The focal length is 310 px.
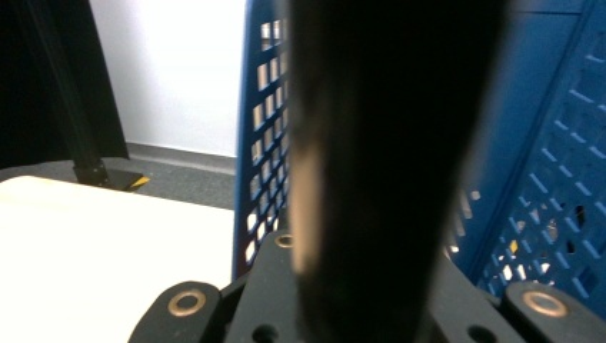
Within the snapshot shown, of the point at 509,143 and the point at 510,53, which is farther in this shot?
the point at 509,143

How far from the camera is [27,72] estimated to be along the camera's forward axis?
1.22m

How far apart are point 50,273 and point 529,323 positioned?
0.42m

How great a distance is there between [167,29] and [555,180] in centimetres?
151.5

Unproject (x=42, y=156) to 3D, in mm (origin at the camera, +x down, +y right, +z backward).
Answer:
(-69, -1196, -1417)

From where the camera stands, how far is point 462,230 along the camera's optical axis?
0.26 m

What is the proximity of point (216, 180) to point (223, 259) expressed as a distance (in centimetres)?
127.7

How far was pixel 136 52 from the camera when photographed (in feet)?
4.69

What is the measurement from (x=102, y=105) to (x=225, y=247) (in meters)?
1.30

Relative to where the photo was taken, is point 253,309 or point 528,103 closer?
point 253,309

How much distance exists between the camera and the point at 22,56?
46.66 inches

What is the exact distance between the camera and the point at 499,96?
0.20 meters

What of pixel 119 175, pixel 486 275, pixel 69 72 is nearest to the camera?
pixel 486 275

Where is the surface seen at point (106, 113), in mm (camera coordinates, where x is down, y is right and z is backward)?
(-256, -866, -1367)

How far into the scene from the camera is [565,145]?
17.2cm

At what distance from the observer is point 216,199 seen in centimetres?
144.7

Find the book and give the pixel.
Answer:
[372,143]

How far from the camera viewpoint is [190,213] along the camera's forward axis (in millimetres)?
422
